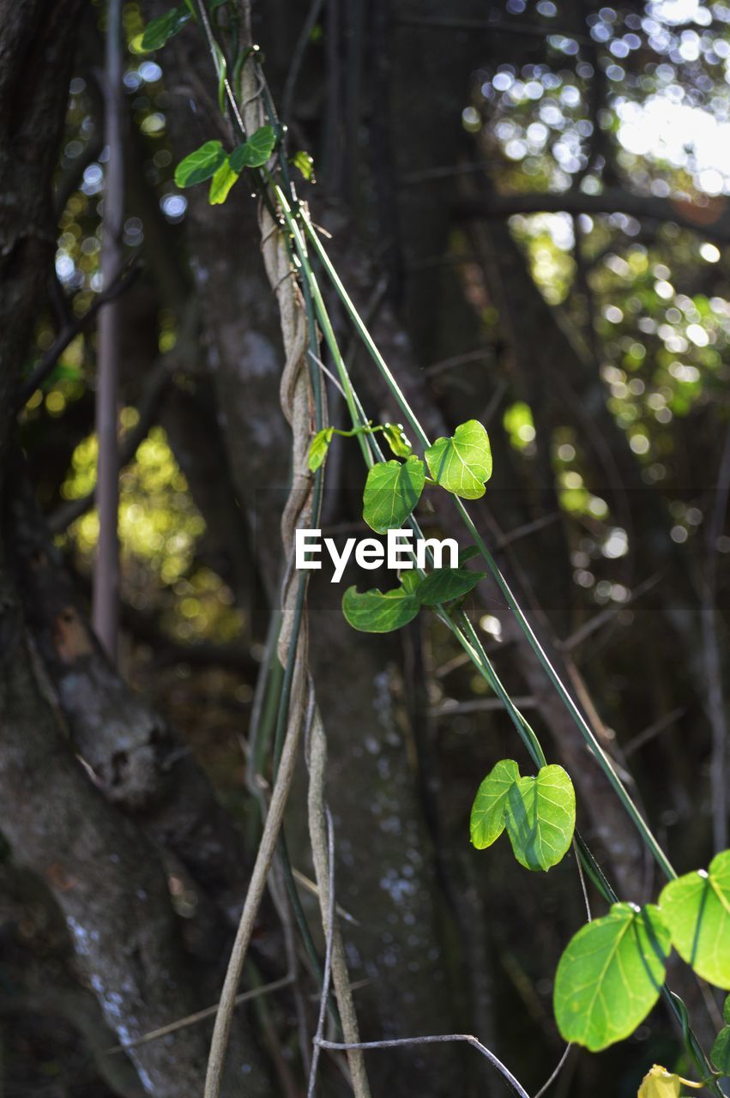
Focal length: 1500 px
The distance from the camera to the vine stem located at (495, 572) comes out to 670 millimeters.
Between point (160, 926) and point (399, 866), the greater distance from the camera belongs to point (399, 866).
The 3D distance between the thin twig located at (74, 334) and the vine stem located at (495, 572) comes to 534 millimeters.
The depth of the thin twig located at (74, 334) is 1098 millimeters.
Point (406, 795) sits 1189 millimeters from the camera.
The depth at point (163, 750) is 1051 millimeters.
